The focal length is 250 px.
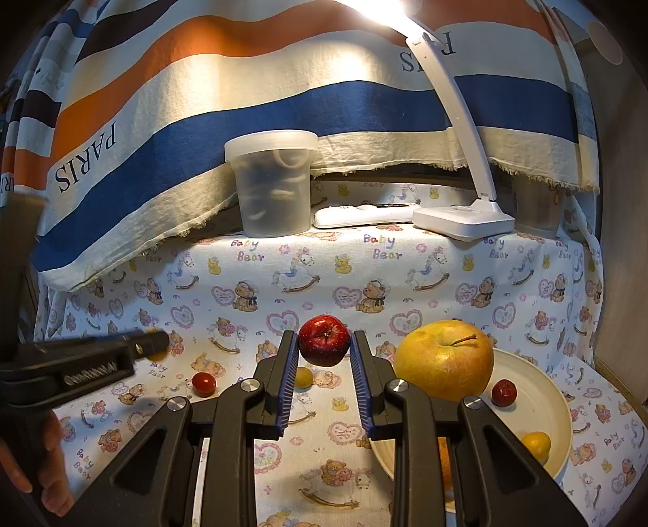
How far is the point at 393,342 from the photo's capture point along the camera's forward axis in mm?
262

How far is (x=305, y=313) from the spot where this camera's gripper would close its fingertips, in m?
0.131

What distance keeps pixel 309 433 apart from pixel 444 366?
0.410ft

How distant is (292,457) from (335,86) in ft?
1.215

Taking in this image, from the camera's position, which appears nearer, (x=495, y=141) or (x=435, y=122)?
(x=495, y=141)

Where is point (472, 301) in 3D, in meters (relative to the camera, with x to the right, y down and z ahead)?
(0.166, 0.031, 0.243)

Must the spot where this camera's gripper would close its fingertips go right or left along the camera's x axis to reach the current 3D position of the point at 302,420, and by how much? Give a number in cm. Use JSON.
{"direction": "left", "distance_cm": 2.0}

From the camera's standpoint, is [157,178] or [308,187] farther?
[308,187]

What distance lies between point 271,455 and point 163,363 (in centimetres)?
19.9

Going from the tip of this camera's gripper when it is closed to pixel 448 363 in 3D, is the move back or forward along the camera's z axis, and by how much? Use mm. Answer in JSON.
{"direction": "forward", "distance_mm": 25}

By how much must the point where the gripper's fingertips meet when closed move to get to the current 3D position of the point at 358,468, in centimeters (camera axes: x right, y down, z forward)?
(2.5, 11.2, 1.6)

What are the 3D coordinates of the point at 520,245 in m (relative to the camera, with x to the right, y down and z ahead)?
(0.228, -0.033, 0.222)

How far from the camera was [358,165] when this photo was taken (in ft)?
0.871

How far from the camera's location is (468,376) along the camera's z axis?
14.6cm

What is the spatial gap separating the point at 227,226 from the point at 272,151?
118 millimetres

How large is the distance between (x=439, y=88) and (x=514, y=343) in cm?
31.2

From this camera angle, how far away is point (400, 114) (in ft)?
0.903

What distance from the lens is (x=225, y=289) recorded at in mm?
253

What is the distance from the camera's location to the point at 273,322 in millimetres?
265

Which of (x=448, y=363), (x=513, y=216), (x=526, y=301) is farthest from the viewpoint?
(x=513, y=216)

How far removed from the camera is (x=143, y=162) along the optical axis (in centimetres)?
18.7

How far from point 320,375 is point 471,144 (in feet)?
1.024

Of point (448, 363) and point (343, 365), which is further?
point (343, 365)

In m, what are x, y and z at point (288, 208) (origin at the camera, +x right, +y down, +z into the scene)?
(-0.037, -0.066, 0.247)

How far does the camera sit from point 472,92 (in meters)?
0.183

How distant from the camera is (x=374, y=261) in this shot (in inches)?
9.24

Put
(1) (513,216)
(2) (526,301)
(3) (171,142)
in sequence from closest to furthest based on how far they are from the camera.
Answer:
(3) (171,142) < (2) (526,301) < (1) (513,216)
